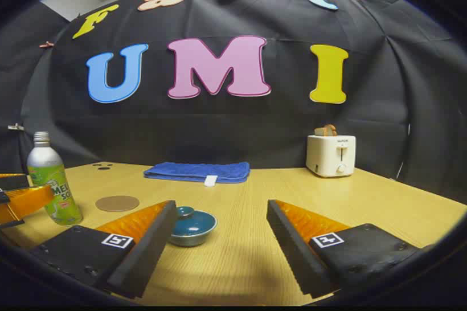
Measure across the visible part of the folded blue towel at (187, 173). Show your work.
Real span ≈ 36.5 cm
Edges: (143, 173), (249, 173)
Apparent span = 249 − 143 = 106 px
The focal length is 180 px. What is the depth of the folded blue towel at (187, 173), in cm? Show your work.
Depth = focal length × real span ÷ apparent span = 180 × 36.5 ÷ 106 = 62.0 cm
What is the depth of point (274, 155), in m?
0.702
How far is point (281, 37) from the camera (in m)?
0.576
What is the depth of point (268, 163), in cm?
71.3
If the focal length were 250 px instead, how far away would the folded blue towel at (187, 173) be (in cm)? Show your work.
Depth = focal length × real span ÷ apparent span = 250 × 36.5 ÷ 106 = 86.1 cm
